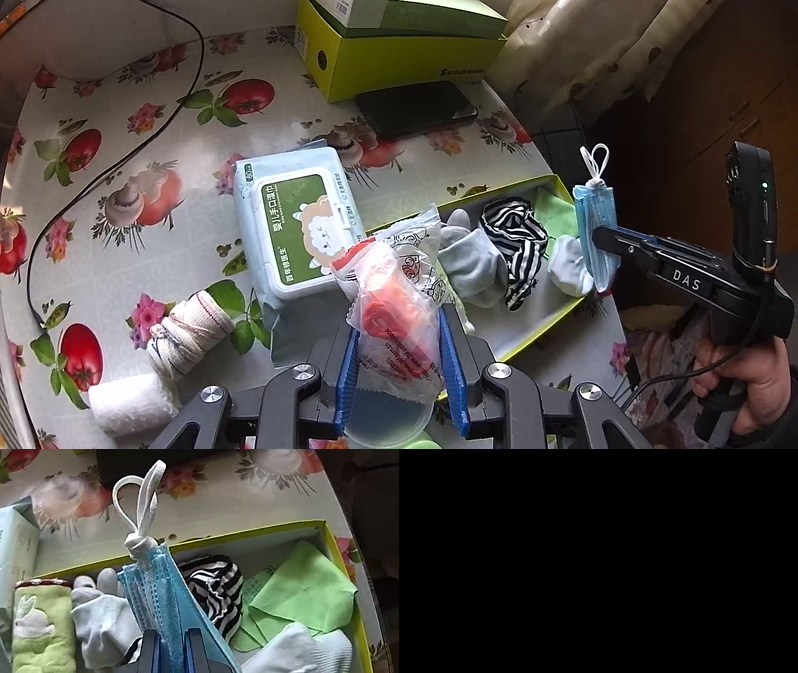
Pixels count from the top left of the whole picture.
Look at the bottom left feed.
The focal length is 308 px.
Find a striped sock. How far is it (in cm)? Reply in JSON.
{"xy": [219, 589], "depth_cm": 21.6}
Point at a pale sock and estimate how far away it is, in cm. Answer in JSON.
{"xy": [104, 624], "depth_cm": 21.0}
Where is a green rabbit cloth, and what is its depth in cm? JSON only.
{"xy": [42, 644], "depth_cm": 23.1}
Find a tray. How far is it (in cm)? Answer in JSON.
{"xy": [357, 641], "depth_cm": 19.3}
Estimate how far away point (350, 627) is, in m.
0.200
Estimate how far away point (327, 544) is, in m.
0.231
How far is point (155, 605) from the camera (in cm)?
11.7
